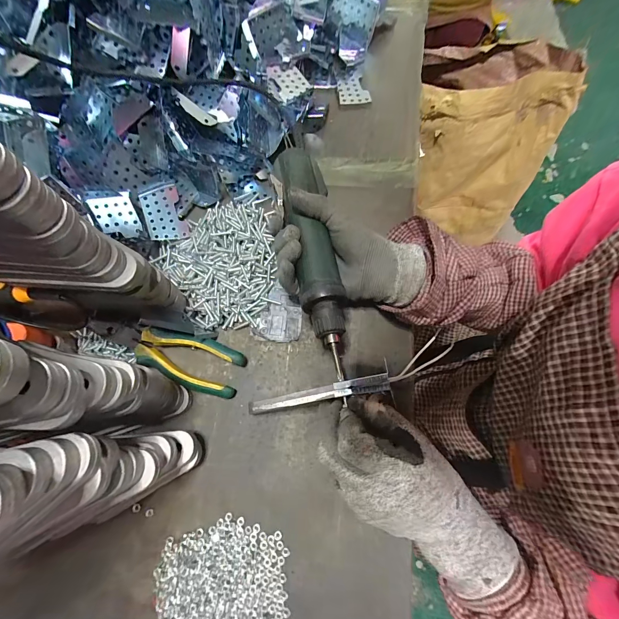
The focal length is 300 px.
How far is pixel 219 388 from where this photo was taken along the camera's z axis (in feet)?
0.965

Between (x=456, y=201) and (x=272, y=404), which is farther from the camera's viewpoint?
(x=456, y=201)

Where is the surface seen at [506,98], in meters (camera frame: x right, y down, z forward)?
(0.348, -0.373, 0.566)

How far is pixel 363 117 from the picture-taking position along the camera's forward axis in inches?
17.10

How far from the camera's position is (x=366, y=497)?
0.632ft

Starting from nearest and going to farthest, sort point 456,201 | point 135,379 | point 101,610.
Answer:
point 135,379 < point 101,610 < point 456,201

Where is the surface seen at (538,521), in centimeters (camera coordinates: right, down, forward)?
(21.0, 19.7, 27.2)

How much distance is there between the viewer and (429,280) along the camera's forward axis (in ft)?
0.991

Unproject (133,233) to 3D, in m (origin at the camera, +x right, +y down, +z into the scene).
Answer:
(-0.211, -0.089, 0.359)

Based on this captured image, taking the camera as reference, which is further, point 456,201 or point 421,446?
point 456,201

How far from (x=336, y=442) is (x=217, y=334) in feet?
0.611

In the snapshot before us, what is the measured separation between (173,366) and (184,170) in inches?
9.26

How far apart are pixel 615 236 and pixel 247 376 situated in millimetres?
334

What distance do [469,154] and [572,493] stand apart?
24.83 inches

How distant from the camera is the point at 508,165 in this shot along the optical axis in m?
0.660

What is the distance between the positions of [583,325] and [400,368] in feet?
0.486

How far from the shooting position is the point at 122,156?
34.2cm

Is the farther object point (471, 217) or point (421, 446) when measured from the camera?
point (471, 217)

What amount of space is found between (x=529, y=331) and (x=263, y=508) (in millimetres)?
300

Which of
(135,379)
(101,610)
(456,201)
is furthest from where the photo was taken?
(456,201)

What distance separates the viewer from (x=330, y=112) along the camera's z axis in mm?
435

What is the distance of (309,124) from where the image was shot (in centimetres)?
42.0

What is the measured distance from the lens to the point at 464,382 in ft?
1.391
